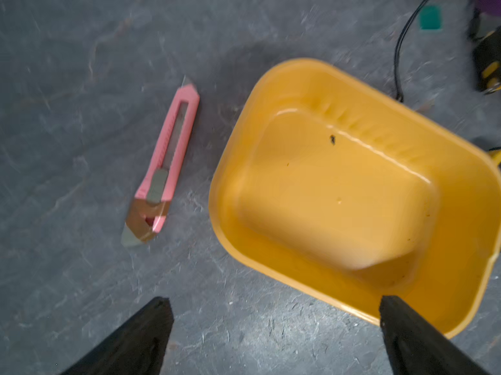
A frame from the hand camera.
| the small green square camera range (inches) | 10 |
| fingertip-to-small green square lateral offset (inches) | 8 to the right |
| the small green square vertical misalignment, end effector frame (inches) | 6 up |
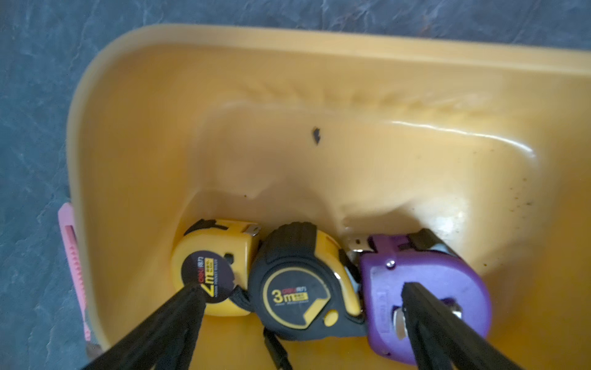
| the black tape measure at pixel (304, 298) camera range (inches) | 4 |
